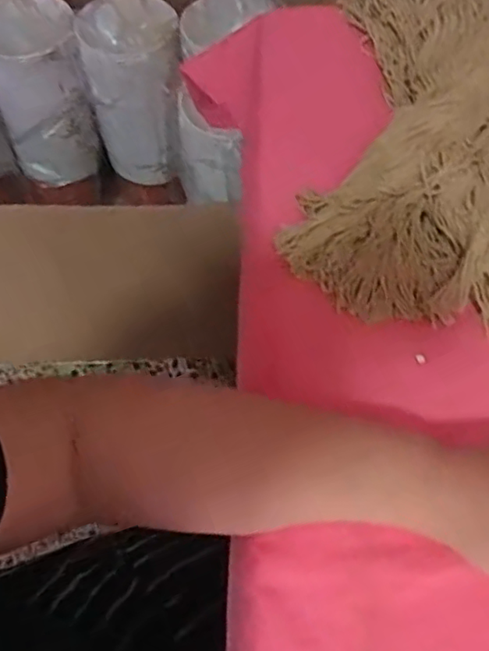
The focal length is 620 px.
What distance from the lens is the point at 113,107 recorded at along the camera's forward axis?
109.8 cm

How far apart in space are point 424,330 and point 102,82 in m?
0.84

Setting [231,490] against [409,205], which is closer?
[231,490]

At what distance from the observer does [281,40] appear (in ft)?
1.86

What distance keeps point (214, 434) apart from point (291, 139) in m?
0.34

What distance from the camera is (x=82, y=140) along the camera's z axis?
3.839ft

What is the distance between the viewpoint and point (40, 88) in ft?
3.46

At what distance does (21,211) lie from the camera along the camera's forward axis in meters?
0.82

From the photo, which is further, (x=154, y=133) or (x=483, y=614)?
(x=154, y=133)

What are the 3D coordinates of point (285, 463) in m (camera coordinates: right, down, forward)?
(0.022, 0.072, 0.328)

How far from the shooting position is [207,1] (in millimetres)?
1028

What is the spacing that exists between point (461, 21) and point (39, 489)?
17.35 inches

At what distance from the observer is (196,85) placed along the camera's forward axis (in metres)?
0.61

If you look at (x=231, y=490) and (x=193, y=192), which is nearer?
(x=231, y=490)

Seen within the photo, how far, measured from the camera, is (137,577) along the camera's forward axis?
20.80 inches

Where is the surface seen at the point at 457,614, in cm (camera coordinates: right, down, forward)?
(11.3, 15.3, 33.1)

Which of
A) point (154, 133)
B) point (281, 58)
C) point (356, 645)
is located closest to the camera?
point (356, 645)

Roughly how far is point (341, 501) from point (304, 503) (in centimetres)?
1.9

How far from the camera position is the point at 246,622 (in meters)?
0.33

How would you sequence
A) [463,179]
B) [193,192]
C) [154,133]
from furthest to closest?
[154,133]
[193,192]
[463,179]

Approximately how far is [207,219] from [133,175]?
1.625 feet

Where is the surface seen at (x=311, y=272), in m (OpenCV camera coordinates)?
(0.047, -0.037, 0.426)

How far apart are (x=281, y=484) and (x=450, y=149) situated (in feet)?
0.82
